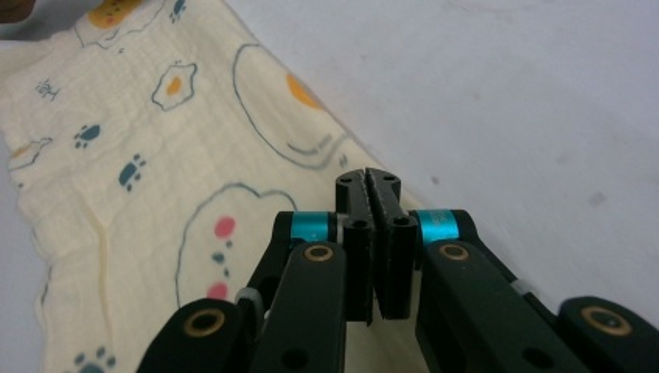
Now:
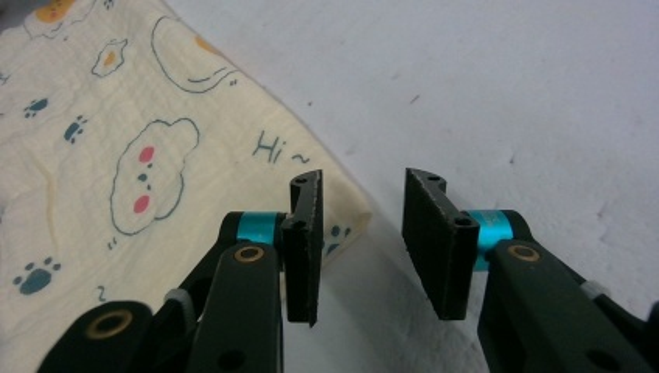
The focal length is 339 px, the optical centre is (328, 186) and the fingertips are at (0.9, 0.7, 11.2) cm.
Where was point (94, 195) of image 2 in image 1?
[155, 268]
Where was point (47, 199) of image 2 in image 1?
[99, 263]
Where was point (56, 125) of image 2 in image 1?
[110, 163]
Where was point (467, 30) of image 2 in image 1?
out of view
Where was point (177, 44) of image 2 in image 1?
[269, 91]
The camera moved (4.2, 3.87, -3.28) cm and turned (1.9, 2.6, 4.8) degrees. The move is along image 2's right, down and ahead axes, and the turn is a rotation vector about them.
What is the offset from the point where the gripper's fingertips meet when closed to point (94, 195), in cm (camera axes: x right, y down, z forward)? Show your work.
In image 1: (155, 268)
Lens distortion: small
With the camera's turn undone = (155, 268) rotated by (-1.9, -2.6, -4.8) degrees = (142, 298)
Disparity in y = 298 - 195 = 103 px
Pixels from centre = 298 - 186 = 112 px
Depth = (focal length * move down - pixels from centre * move ahead) / disparity = (339 * 3.87 - 112 * (-3.28)) / 103 = (1311.93 - (-367.36)) / 103 = 1679.29 / 103 = 16.3 cm
Right of the camera ≈ -11.4 cm
Down from the camera ≈ 0.4 cm
From the fingertips = (right, down, depth) - fingertips = (-11.4, 0.4, 16.3) - (0.9, 0.7, 11.2) = (-12.3, -0.3, 5.1) cm
If I closed now, would that point be between the fingertips? no
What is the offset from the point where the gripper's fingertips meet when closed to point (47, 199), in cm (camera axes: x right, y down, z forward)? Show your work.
In image 1: (99, 263)
Lens distortion: small
With the camera's turn undone = (99, 263) rotated by (-1.9, -2.6, -4.8) degrees = (82, 298)
Disparity in y = 298 - 199 = 99 px
Pixels from centre = 298 - 186 = 112 px
Depth = (focal length * move down - pixels from centre * move ahead) / disparity = (339 * 3.87 - 112 * (-3.28)) / 99 = (1311.93 - (-367.36)) / 99 = 1679.29 / 99 = 17.0 cm
Right of the camera ≈ -14.3 cm
Down from the camera ≈ 0.7 cm
From the fingertips = (right, down, depth) - fingertips = (-14.3, 0.7, 17.0) - (0.9, 0.7, 11.2) = (-15.2, 0.0, 5.8) cm
If I closed now, would that point be between the fingertips? no
